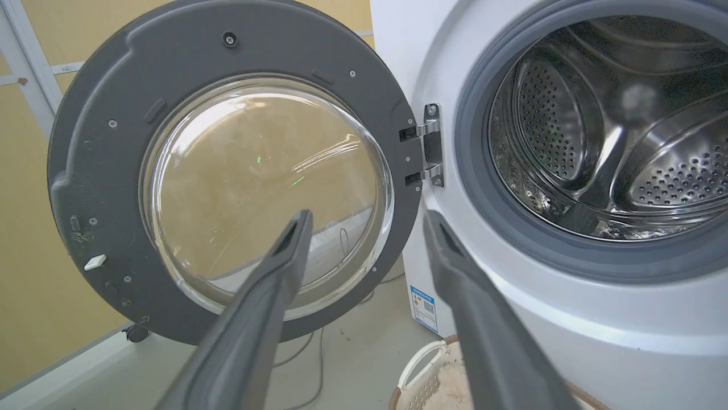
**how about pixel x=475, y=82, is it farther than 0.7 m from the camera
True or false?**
False.

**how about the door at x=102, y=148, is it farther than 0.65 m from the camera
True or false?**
False.

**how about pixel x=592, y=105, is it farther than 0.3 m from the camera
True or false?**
True.

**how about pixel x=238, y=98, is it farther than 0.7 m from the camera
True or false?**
False.

